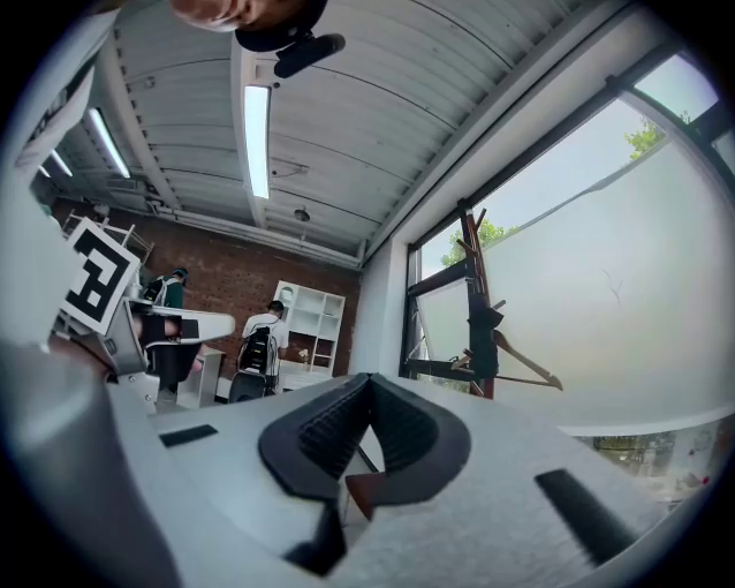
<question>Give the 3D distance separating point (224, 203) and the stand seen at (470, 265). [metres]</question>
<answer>About 3.431 m apart.</answer>
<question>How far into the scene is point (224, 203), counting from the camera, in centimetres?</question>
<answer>It's about 209.5 cm away.</answer>
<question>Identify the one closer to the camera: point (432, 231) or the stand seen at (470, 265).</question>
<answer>The stand seen at (470, 265) sits closer.</answer>
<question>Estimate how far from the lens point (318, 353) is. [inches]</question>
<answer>I'd estimate 93.5 in.</answer>
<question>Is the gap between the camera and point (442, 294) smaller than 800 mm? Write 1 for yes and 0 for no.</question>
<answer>0</answer>
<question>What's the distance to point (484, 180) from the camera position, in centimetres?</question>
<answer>About 114.4 cm.</answer>
